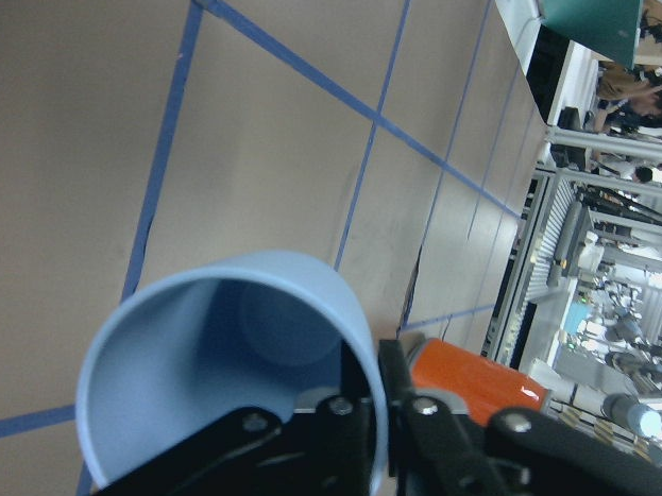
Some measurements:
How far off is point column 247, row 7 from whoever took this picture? 31 centimeters
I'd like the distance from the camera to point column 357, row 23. 41 centimeters
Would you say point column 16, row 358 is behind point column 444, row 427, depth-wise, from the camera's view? yep
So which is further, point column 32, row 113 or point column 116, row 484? point column 32, row 113
